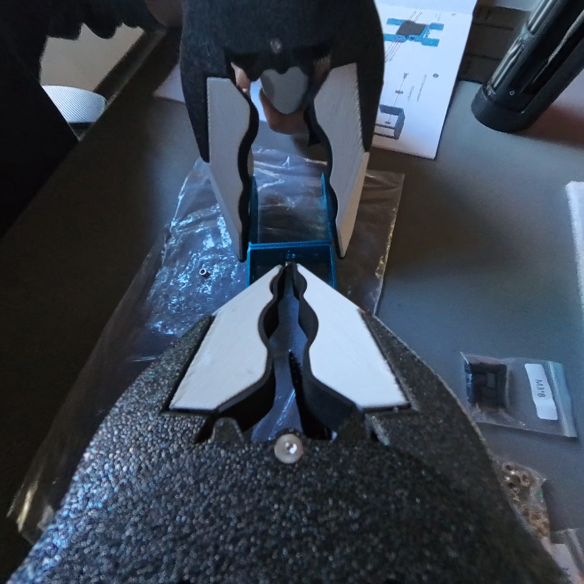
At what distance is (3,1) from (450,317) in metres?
0.435

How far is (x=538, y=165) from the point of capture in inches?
7.98

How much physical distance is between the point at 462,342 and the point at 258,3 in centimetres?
21.4

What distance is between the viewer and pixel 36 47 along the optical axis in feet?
0.780

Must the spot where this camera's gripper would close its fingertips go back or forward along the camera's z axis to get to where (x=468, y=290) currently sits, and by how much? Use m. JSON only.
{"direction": "forward", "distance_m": 0.019}

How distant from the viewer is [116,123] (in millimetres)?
247

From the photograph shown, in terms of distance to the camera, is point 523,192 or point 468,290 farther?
point 523,192

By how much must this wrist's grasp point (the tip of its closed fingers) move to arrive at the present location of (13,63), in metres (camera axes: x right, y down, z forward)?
(-0.235, -0.178, 0.056)

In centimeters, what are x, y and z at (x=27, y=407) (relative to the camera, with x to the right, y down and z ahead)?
(-17.2, 7.5, 15.9)

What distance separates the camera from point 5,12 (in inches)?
8.13

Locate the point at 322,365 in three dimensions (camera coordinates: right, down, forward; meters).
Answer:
(0.009, 0.022, 0.074)

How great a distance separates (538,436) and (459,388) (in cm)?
4.5

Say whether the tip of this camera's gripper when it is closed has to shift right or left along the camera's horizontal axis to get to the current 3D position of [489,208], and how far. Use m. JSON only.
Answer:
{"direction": "right", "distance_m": 0.156}

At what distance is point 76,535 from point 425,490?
0.204ft

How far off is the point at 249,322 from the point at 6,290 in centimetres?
22.7

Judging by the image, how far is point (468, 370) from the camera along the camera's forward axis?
0.504 ft

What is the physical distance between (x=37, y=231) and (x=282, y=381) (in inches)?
9.45

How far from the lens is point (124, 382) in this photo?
161 millimetres

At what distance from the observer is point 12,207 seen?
21.2 centimetres

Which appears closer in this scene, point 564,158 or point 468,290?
point 468,290

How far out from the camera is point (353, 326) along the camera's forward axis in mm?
89

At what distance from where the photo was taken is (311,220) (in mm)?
197

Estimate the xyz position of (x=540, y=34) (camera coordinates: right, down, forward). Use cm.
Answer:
(17.0, -17.6, 16.8)

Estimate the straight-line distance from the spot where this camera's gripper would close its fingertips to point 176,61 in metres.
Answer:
0.300

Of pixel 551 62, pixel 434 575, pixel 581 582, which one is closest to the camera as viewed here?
pixel 434 575

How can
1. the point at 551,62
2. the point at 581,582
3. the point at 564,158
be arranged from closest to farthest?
the point at 581,582 → the point at 551,62 → the point at 564,158

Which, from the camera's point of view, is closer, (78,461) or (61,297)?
(78,461)
